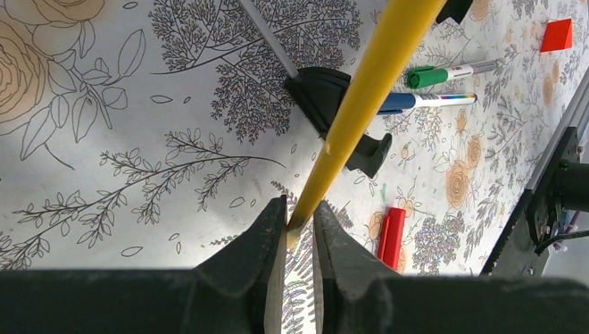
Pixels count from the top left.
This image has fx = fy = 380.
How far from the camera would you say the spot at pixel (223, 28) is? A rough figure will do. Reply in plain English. The camera is separated from the spot at pixel (223, 28) by 17 cm.
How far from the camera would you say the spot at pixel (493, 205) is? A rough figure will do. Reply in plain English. The camera is separated from the spot at pixel (493, 205) by 38 cm.
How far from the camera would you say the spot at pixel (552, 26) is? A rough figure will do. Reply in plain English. The camera is separated from the spot at pixel (552, 26) by 46 cm.
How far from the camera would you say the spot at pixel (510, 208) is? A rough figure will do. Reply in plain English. The camera is separated from the spot at pixel (510, 208) by 42 cm.
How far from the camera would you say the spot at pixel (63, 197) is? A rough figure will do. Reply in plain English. The camera is separated from the spot at pixel (63, 197) by 14 cm.
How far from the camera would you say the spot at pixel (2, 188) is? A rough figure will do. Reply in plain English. The camera is separated from the spot at pixel (2, 188) by 13 cm.
